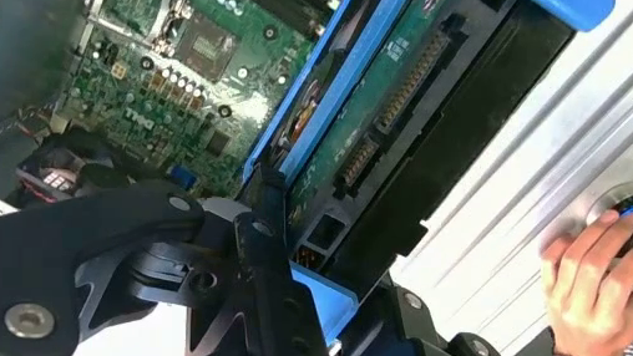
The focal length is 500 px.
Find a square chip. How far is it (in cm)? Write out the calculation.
Position in the image: (208, 47)
Opposite edges: (183, 33), (228, 62)
Size in pixels = √((228 - 183)² + (62 - 33)²) = 54 px
Physical size ≈ 4.2 cm
Depth = focal length · physical size / size in pixels = 500 · 4.2 / 54 = 38.9 cm
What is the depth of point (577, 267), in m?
0.446
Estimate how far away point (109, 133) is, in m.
0.442
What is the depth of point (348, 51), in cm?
16.2
